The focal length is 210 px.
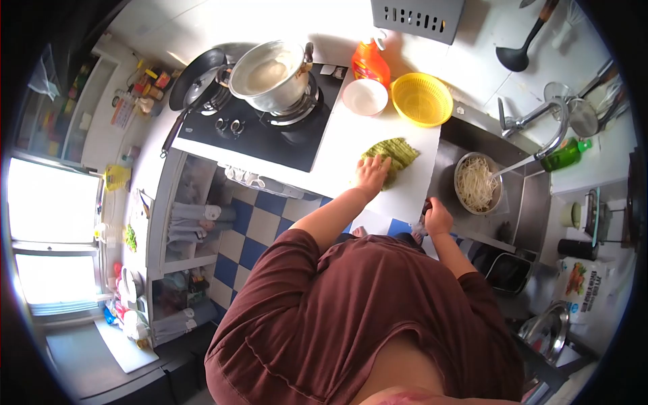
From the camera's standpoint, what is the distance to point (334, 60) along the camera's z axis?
63.6 centimetres

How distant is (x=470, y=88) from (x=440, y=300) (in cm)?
66.0

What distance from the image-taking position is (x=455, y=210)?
751mm

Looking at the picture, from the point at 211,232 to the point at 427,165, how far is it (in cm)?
153.0

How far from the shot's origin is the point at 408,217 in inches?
22.71

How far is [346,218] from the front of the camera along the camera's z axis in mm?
466

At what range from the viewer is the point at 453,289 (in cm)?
23.1

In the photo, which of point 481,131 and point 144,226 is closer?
point 481,131

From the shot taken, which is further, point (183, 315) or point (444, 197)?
point (183, 315)

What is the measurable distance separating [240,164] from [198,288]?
49.88 inches

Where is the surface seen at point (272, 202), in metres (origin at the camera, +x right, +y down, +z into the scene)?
(-0.373, 0.018, 1.448)

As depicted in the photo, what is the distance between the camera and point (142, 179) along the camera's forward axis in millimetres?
834

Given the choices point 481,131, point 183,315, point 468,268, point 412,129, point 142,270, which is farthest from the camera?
point 183,315

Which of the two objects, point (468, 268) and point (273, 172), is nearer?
point (468, 268)

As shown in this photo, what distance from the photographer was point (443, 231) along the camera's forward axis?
488 mm

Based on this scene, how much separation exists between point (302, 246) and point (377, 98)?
1.556 ft

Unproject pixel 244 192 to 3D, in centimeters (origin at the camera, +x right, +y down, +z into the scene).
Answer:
(-61.4, -5.9, 150.2)

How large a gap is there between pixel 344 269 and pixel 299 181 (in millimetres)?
418

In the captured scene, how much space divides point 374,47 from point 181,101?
0.79 m

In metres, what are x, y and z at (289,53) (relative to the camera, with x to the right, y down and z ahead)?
(-0.109, -0.445, 0.511)

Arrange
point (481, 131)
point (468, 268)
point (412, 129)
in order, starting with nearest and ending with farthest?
point (468, 268), point (412, 129), point (481, 131)

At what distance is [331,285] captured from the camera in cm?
25.0

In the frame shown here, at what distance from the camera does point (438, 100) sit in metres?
0.56
